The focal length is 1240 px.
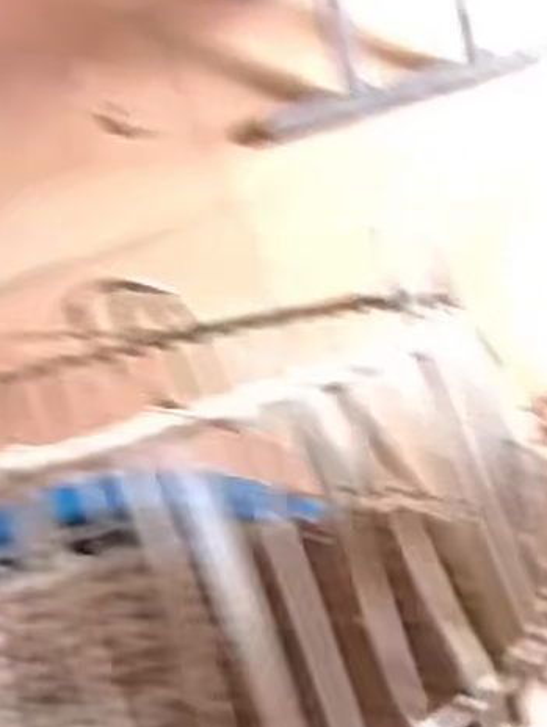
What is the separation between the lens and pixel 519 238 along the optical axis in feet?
3.629

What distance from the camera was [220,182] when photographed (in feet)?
3.914

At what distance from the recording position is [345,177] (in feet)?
3.809

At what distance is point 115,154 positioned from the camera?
4.060ft

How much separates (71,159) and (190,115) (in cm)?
12.7

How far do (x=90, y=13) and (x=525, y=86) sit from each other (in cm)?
46.7

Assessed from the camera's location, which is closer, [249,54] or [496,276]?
[496,276]

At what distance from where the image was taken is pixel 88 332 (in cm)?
80.9

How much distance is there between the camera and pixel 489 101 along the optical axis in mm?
1235

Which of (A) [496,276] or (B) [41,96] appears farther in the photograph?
(B) [41,96]

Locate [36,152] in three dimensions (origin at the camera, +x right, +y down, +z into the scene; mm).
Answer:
(-232, -209, 1233)

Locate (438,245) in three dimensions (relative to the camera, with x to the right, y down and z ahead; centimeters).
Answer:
(14.8, -10.7, 110.6)

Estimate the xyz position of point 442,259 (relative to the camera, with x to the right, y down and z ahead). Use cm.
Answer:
(15.1, -9.4, 109.9)

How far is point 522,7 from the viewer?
1.323 m

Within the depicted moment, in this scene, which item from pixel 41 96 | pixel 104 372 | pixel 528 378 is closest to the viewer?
pixel 104 372

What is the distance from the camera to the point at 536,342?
1049 millimetres

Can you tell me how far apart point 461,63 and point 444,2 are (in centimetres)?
6.2

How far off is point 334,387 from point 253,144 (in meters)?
0.808

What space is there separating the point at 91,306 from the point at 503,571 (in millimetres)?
404

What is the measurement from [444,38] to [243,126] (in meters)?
0.216

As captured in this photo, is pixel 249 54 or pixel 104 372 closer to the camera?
pixel 104 372

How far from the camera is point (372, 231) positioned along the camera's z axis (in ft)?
3.668

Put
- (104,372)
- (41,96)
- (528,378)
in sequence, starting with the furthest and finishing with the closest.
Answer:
(41,96), (528,378), (104,372)
